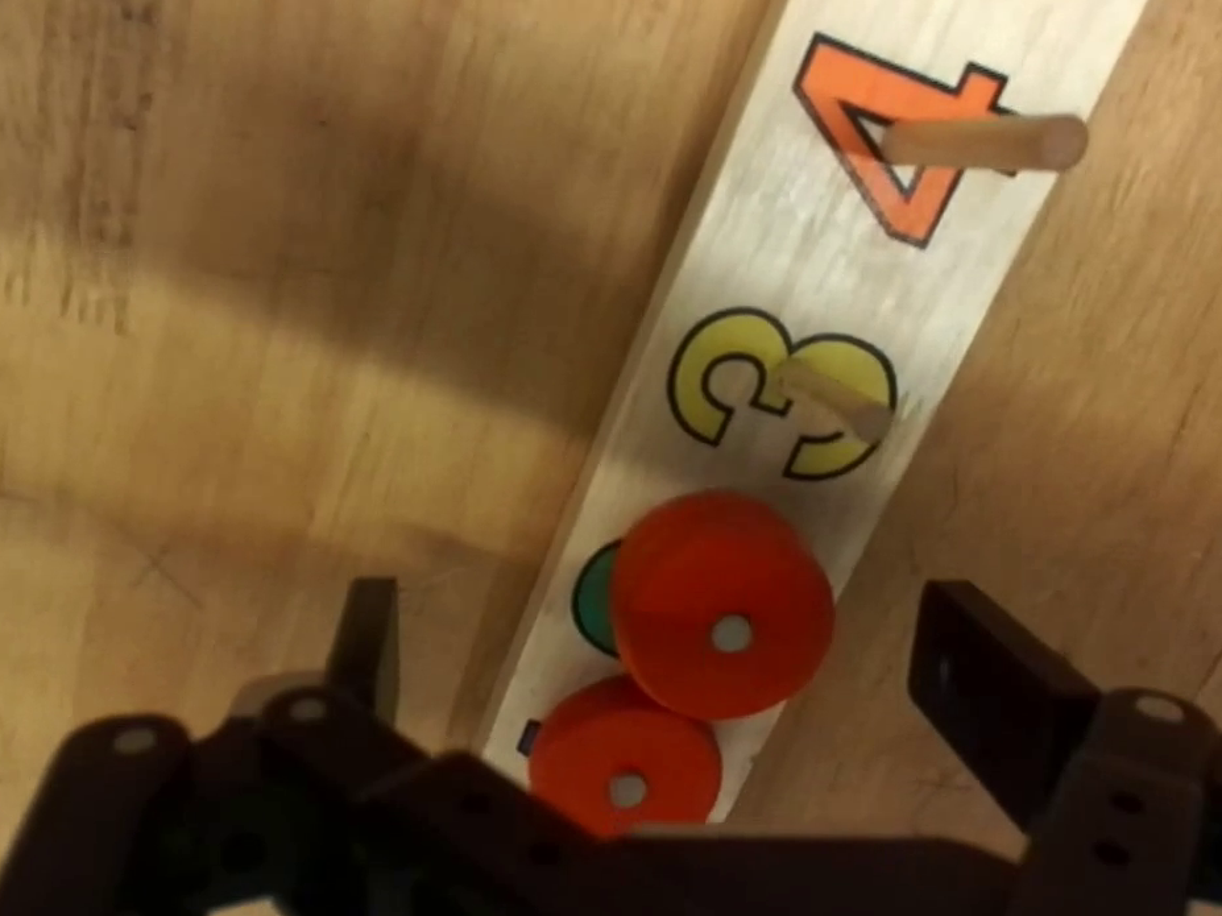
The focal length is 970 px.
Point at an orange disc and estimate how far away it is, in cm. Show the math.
Position in the image: (622, 762)
Endpoints: (547, 717), (708, 815)
Span in pixels = √((708 − 547)² + (815 − 717)²) = 188 px
True span ≈ 3.7 cm
Depth = focal length × true span / span in pixels = 970 × 3.7 / 188 = 19.1 cm
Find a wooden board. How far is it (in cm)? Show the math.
Position in the image: (845, 252)
Endpoints: (654, 299), (921, 436)
Span in pixels = √((921 − 654)² + (436 − 299)²) = 300 px
True span ≈ 5.5 cm
Depth = focal length × true span / span in pixels = 970 × 5.5 / 300 = 17.8 cm
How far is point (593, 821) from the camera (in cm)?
18.6
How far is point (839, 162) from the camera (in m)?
0.157
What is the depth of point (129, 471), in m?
0.183
